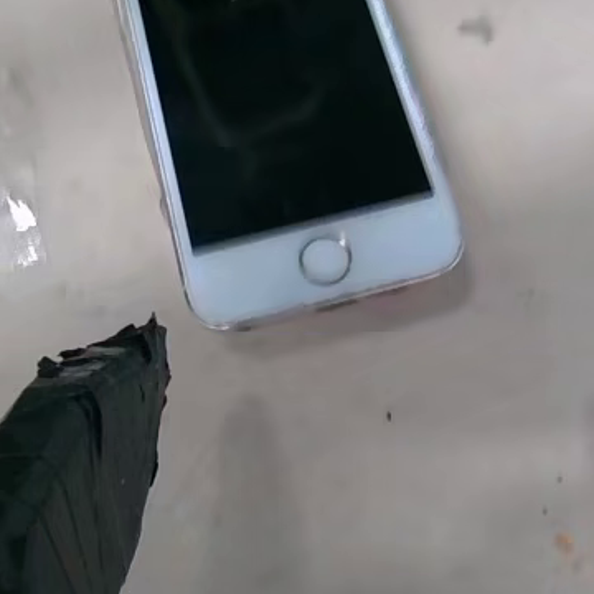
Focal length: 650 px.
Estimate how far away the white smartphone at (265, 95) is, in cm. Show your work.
Real size ≈ 5.6 cm
Endpoints: (146, 125), (403, 62)
Size in pixels = sqrt((403 - 146)^2 + (125 - 62)^2) = 265 px
Depth = focal length * real size / size in pixels = 650 * 5.6 / 265 = 13.7 cm
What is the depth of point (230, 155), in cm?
13.4
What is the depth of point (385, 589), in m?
0.128
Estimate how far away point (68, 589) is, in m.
0.067
